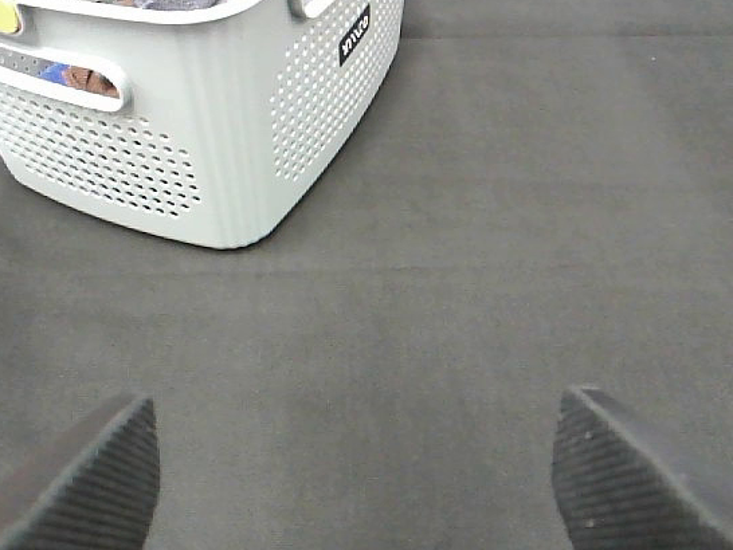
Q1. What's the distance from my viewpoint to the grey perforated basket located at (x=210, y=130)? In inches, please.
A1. 15.3 inches

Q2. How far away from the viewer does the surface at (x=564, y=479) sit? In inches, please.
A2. 4.6 inches

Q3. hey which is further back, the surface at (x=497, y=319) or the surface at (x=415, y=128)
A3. the surface at (x=415, y=128)

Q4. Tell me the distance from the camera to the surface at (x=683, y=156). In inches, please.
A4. 22.4 inches

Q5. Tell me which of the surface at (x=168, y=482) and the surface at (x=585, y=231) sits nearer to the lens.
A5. the surface at (x=168, y=482)

